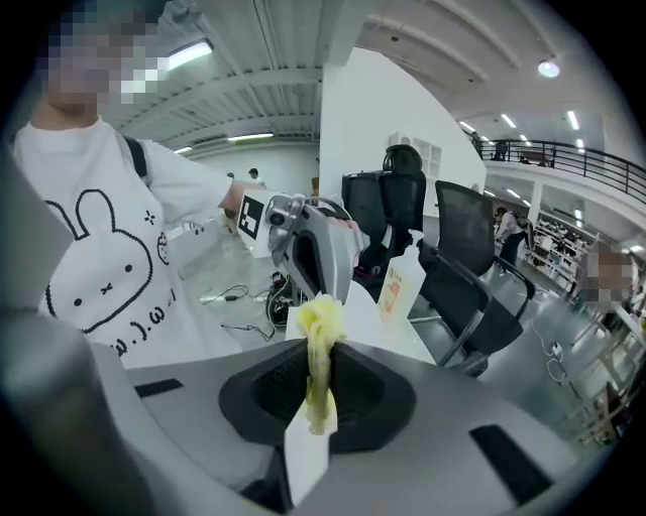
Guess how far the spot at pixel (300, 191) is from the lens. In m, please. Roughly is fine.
The spot at pixel (300, 191) sits about 3.98 metres away.
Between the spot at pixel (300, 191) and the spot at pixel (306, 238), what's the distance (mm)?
My estimate is 4325 millimetres.
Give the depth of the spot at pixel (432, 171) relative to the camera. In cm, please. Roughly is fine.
210 centimetres.
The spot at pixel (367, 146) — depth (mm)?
The camera is 1766 millimetres from the spot at pixel (367, 146).
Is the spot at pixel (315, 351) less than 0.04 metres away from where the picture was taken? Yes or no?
No.
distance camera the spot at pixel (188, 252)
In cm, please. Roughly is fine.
It's roughly 227 centimetres from the lens.
